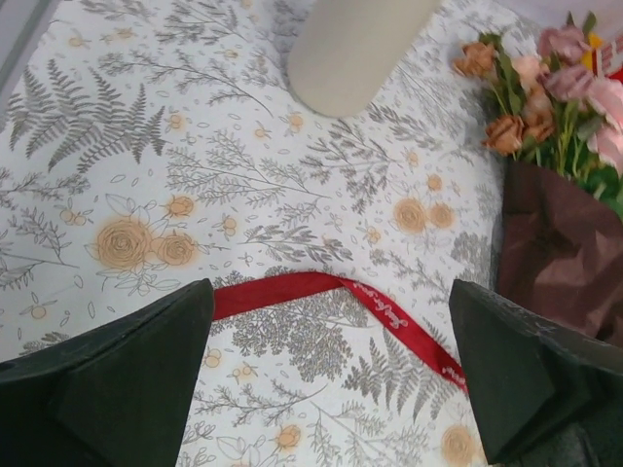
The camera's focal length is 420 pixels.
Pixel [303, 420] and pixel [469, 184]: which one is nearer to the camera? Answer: pixel [303, 420]
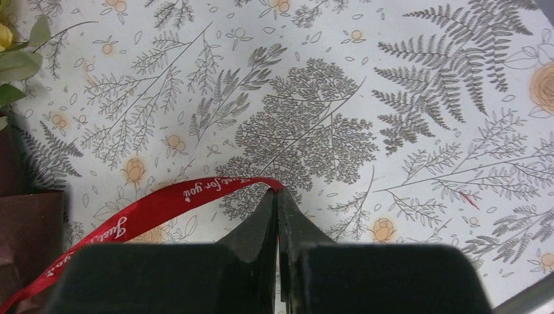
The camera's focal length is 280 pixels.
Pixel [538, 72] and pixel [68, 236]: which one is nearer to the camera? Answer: pixel [538, 72]
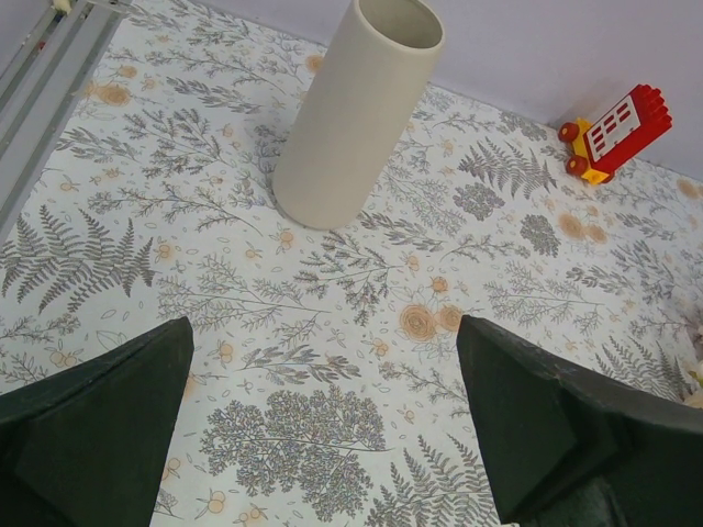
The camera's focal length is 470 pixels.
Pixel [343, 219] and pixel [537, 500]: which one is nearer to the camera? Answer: pixel [537, 500]
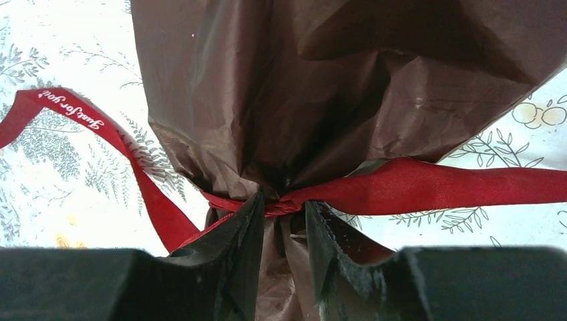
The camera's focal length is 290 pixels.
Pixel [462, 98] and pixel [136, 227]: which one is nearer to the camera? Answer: pixel [462, 98]
